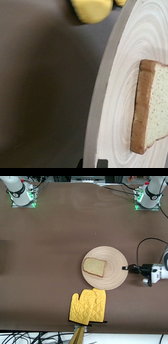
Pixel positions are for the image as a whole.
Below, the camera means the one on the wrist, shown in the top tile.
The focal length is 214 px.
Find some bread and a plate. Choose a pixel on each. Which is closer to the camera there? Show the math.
Bread: at (159, 103), depth ≈ 26.7 cm
Plate: at (118, 127), depth ≈ 21.6 cm
Depths: 21.6 < 26.7
Closer to the camera: plate
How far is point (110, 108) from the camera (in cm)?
18.8
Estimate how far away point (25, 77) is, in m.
0.204
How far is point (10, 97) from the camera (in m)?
0.192
